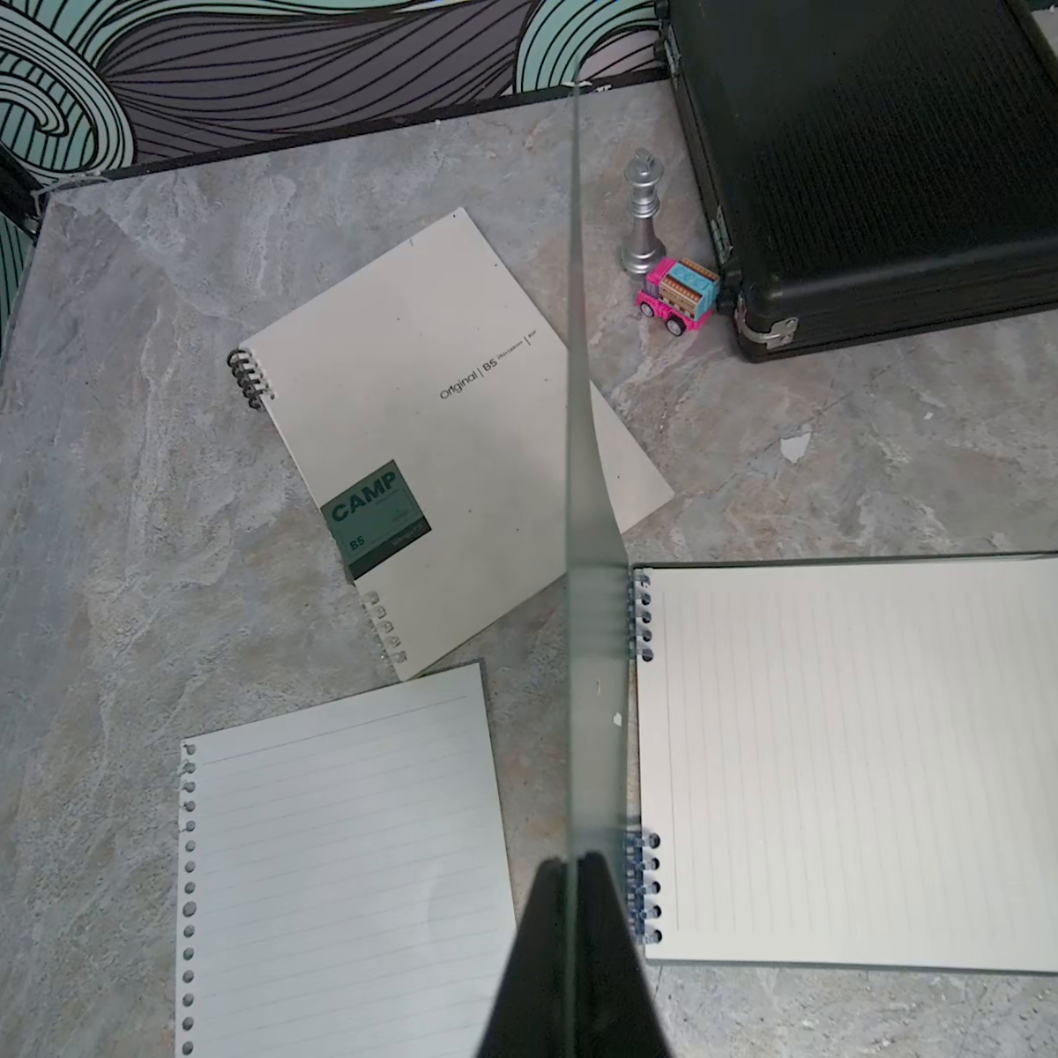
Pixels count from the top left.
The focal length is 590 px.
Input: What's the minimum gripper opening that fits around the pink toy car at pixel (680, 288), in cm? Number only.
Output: 4.7
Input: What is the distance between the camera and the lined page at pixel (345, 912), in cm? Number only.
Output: 30.1
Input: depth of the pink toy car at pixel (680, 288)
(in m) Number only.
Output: 0.362
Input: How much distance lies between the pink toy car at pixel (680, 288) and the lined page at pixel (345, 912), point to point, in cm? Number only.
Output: 37.3
